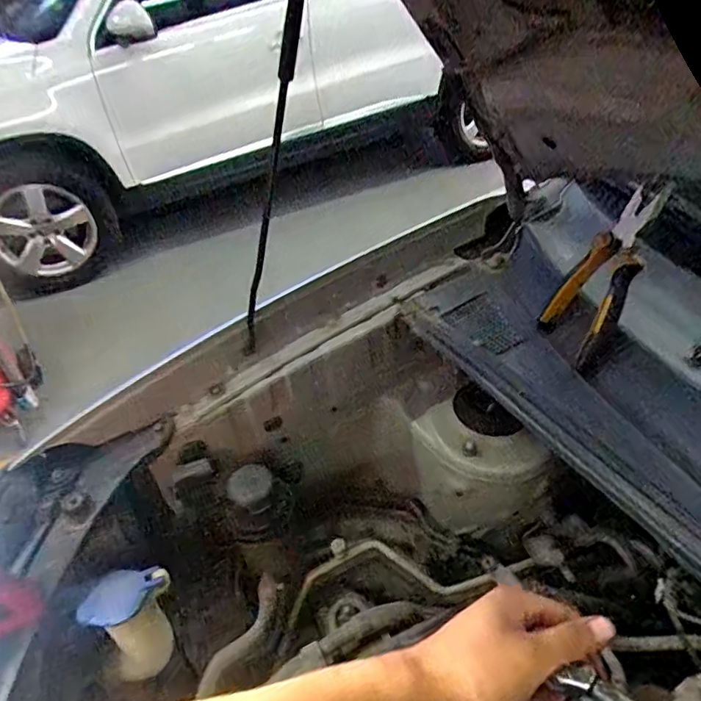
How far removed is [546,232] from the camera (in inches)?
29.91

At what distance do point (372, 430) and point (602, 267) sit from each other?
360 millimetres

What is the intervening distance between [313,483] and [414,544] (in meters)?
0.172

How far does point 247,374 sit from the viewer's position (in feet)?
2.200

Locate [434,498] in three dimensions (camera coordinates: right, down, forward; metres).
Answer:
(0.115, 0.202, 0.764)

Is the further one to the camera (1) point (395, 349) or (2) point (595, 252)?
(1) point (395, 349)

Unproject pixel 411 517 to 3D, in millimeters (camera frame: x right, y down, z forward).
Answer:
(84, 232, 777)

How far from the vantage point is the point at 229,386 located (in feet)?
2.176

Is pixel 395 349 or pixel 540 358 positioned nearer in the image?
pixel 540 358

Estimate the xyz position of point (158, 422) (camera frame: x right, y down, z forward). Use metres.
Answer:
(-0.217, 0.081, 0.634)

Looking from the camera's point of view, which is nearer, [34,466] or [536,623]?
[536,623]

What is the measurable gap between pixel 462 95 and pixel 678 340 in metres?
0.358

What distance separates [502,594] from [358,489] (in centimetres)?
38.2

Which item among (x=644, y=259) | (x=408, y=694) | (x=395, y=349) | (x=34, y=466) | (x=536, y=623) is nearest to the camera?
(x=408, y=694)

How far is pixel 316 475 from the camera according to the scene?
744 millimetres

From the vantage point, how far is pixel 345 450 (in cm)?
76.3

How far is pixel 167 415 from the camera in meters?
0.637

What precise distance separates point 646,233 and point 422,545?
0.491 meters

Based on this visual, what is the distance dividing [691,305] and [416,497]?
0.416 meters

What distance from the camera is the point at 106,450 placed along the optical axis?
0.623m

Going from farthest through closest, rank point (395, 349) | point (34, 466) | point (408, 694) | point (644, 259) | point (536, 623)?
point (395, 349), point (34, 466), point (644, 259), point (536, 623), point (408, 694)

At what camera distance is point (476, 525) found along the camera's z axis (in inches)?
30.37

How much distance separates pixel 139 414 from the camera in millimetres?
630
